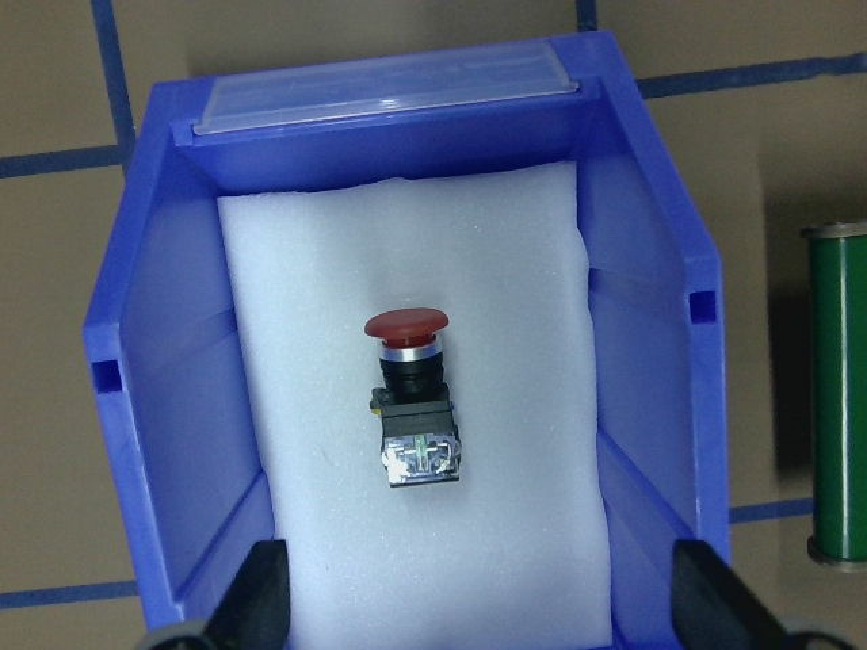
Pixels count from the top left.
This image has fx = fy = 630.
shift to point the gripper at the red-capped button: left 1.1 inches; up 1.7 inches
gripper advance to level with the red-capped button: 4.6 inches
